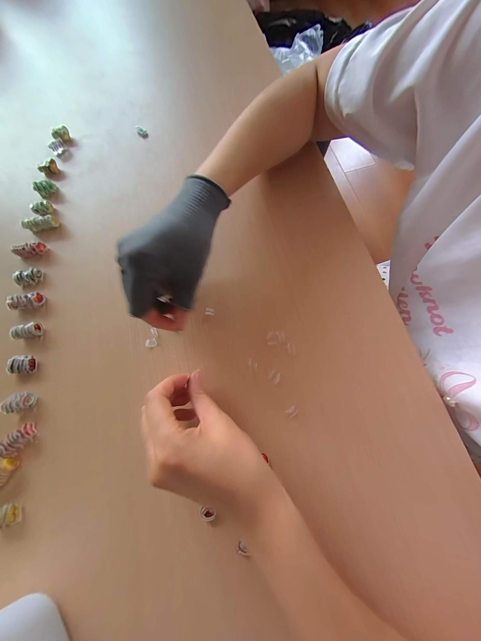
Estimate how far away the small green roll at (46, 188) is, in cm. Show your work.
Opposite edges: (32, 188), (58, 188)
True span: about 3.8 cm
Apparent span = 58 - 32 = 26 px
Focal length: about 210 px
Distance from the camera = focal length * true span / apparent span = 210 * 3.8 / 26 = 30.7 cm
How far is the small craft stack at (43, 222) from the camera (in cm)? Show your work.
Opposite edges: (22, 227), (58, 219)
True span: about 5.0 cm
Apparent span = sqrt((58 - 22)^2 + (227 - 219)^2) = 37 px
Distance from the camera = focal length * true span / apparent span = 210 * 5.0 / 37 = 28.4 cm
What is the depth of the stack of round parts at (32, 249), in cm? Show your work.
Opposite edges: (12, 252), (47, 246)
True span: about 4.7 cm
Apparent span = sqrt((47 - 12)^2 + (252 - 246)^2) = 36 px
Distance from the camera = focal length * true span / apparent span = 210 * 4.7 / 36 = 27.4 cm
